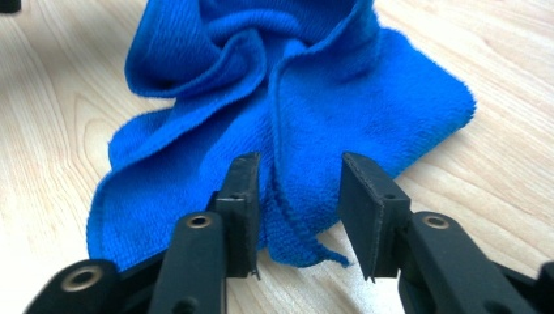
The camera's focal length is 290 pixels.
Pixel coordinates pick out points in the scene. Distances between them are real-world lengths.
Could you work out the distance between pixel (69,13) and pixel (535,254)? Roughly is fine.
364 mm
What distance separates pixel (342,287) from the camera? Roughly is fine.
120 mm
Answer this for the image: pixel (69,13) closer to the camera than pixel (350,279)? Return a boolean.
False
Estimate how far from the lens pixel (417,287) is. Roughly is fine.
63 mm
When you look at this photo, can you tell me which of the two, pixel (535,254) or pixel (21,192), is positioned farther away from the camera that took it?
Pixel (21,192)
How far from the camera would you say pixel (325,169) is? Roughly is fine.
115 mm
